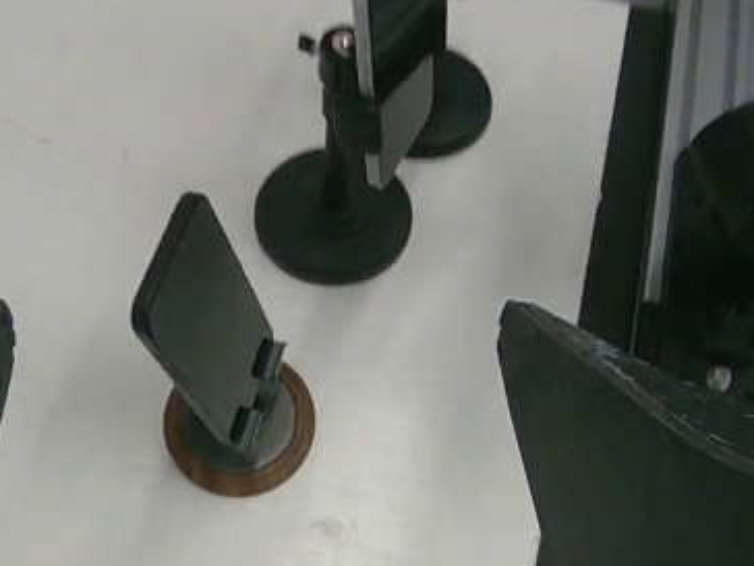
The range from the camera to the grey slab located at x=394, y=27 is 38.8 centimetres.
In the left-right direction, the grey slab located at x=394, y=27 is displaced from the claw by 6.4 centimetres right.
